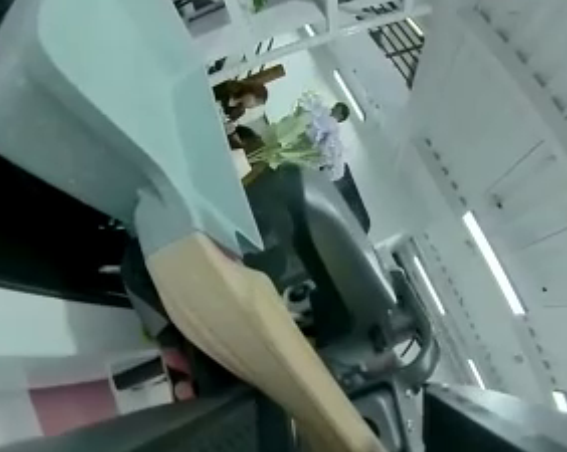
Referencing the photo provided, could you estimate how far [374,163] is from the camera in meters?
4.64

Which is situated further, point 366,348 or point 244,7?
point 244,7

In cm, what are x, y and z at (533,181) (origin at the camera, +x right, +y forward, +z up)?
(212.0, 205.2, 42.0)

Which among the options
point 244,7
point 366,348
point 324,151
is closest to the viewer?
point 366,348

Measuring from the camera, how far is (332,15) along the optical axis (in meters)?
1.24

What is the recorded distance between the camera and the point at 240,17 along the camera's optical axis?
1.11 meters

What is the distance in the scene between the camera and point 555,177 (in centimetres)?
178.6

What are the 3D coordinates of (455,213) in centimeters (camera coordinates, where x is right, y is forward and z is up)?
(216.3, 345.2, 17.6)

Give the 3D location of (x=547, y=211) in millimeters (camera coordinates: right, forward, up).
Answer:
(2231, 1988, 153)

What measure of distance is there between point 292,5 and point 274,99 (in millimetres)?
3768

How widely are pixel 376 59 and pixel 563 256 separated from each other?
3740 mm

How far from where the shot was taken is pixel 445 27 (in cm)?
220.2

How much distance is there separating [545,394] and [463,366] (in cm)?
149.6

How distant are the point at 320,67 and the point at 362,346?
574.2cm

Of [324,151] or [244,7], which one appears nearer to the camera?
[324,151]

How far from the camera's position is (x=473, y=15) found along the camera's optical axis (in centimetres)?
186.2

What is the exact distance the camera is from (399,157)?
4.44 meters

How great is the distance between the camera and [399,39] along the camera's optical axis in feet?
14.14

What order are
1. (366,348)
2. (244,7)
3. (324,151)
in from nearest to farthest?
(366,348) → (324,151) → (244,7)

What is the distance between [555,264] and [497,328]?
5.603ft

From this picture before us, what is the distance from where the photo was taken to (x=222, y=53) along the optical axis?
1.64 metres

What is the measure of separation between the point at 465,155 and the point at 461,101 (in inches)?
25.33
